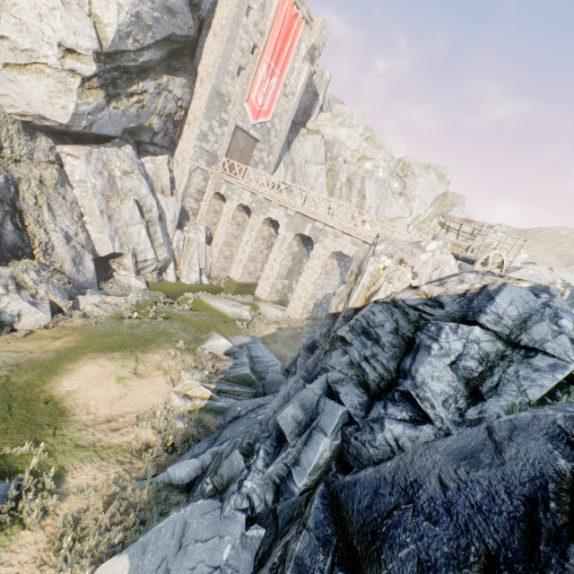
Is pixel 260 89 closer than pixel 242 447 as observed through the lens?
No

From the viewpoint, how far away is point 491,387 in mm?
4090

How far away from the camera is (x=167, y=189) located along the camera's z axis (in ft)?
70.1

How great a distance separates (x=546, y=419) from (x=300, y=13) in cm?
3022

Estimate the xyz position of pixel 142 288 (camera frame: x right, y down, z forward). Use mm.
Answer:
(-9266, 86, 18359)

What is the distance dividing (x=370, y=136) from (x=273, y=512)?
41.8 m

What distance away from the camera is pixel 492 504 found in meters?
2.68

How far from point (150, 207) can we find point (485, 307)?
64.3ft

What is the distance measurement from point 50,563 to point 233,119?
25.3 metres

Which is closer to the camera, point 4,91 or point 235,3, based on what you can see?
point 4,91

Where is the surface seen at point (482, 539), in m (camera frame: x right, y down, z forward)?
(1.75, 2.27, 2.58)

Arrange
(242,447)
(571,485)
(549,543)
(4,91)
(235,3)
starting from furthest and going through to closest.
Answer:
(235,3), (4,91), (242,447), (571,485), (549,543)

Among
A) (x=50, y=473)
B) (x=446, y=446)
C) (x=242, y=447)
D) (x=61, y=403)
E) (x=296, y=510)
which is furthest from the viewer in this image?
(x=61, y=403)

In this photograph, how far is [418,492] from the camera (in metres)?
3.22

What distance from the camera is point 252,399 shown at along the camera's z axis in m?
10.0

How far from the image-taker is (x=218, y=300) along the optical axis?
56.2ft

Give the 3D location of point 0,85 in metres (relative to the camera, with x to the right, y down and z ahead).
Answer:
(-13.45, -9.45, 13.47)

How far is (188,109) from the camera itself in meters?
21.5

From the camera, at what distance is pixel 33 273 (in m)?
12.3

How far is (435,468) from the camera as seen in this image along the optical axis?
3.26 m

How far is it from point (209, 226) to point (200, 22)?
14203 millimetres

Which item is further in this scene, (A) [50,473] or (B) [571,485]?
(A) [50,473]

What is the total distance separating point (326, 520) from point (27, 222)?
57.4ft
